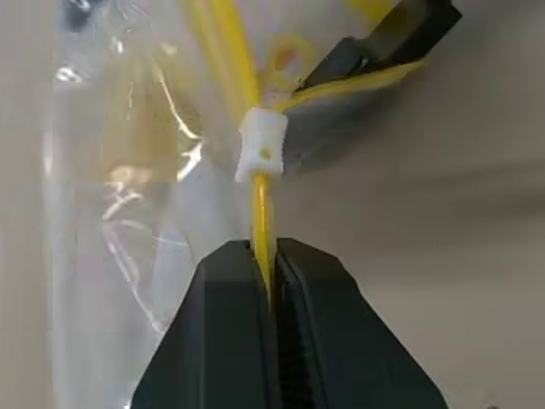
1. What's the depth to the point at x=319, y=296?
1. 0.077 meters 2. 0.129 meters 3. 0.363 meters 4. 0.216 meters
1
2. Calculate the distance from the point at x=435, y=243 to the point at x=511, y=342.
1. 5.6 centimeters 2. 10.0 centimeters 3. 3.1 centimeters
3
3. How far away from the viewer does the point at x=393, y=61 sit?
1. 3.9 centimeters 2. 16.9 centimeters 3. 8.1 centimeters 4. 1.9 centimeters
2
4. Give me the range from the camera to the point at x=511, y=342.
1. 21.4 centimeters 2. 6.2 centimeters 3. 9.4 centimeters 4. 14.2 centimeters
4
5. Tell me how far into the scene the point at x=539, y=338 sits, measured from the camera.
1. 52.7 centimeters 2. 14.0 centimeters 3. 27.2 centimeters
2
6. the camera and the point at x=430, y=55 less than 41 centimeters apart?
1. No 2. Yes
2
